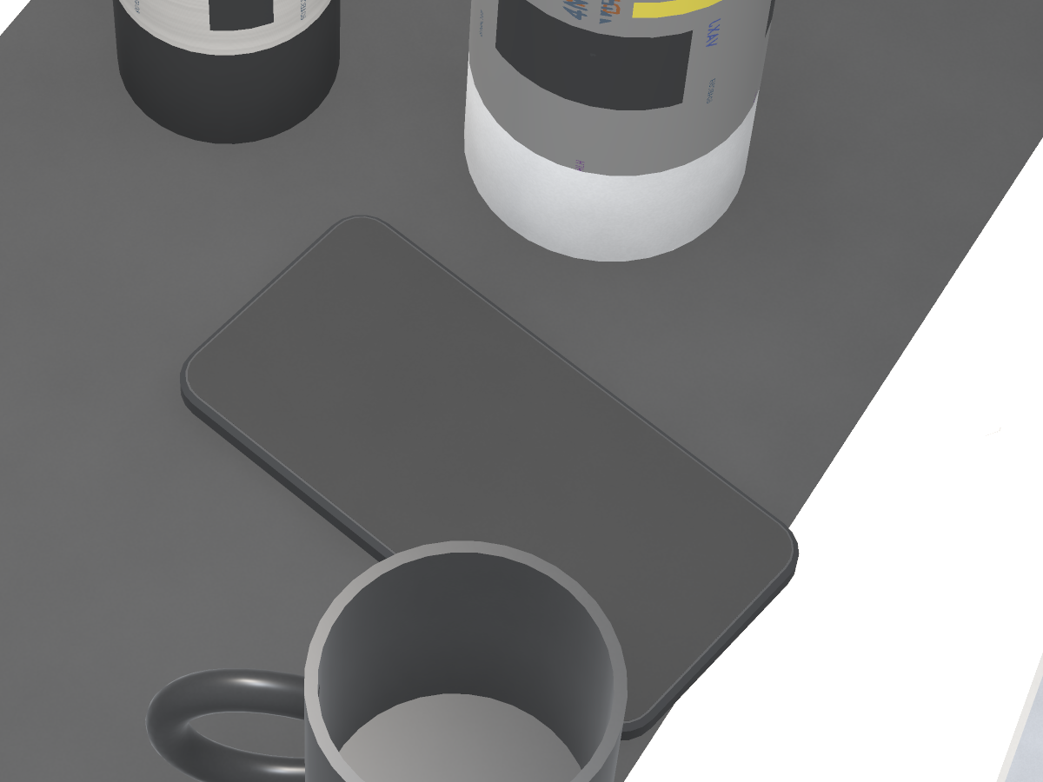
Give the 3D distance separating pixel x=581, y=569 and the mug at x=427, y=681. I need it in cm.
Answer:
5.1
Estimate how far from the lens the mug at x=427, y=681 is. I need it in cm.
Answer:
88.1
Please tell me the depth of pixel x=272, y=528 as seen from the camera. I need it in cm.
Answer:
91.4
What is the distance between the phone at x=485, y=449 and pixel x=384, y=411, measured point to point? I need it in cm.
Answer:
2.8
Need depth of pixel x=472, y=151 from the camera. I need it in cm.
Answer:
96.2
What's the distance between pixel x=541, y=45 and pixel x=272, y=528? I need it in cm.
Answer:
13.8
